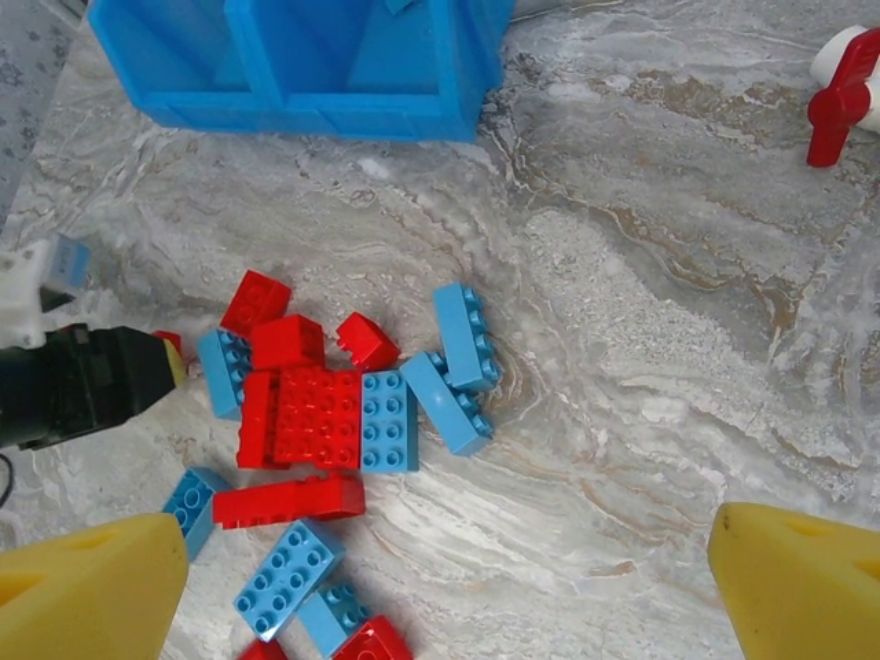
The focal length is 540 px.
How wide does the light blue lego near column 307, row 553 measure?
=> 0.03 meters
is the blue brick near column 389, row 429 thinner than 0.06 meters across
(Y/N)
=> Y
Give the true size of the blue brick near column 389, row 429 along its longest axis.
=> 0.06 meters
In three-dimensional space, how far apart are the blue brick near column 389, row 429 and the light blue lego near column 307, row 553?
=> 0.08 meters
